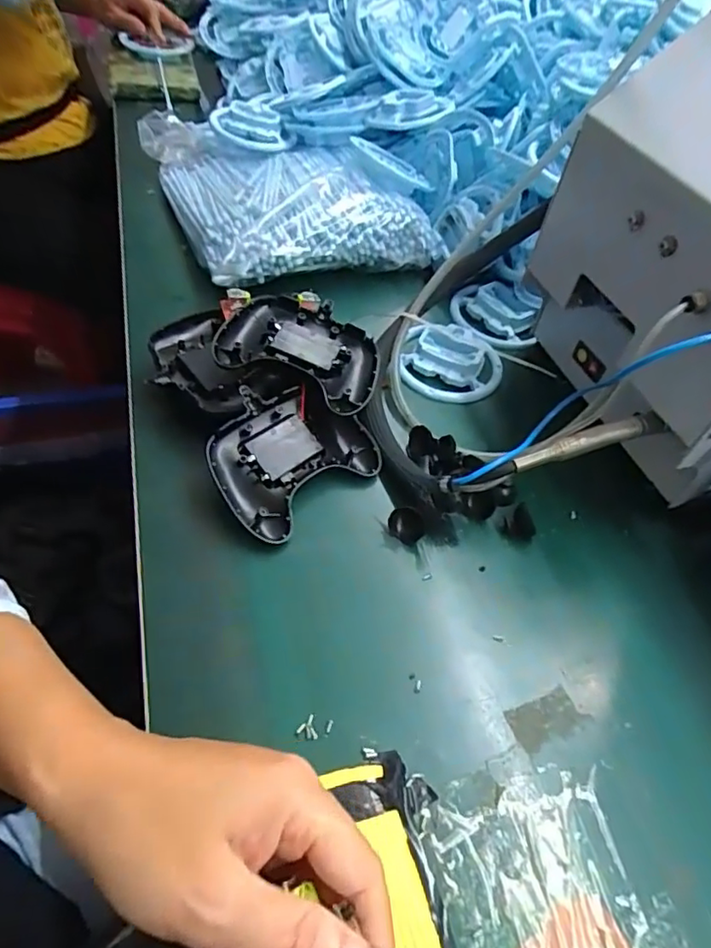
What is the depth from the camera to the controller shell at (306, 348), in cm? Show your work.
Edges: (220, 327), (373, 388)
Real size parallel to the image plane ~ 13.2 cm
Size in the image = sqrt((373 - 220)**2 + (388 - 327)**2) = 165 px
Focal length ~ 570 px
Distance from the camera = focal length * real size / size in the image = 570 * 13.2 / 165 = 45.6 cm
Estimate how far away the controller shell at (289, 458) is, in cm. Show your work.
Edges: (230, 510), (355, 418)
Real size parallel to the image plane ~ 11.5 cm
Size in the image = sqrt((355 - 230)**2 + (510 - 418)**2) = 155 px
Distance from the camera = focal length * real size / size in the image = 570 * 11.5 / 155 = 42.3 cm
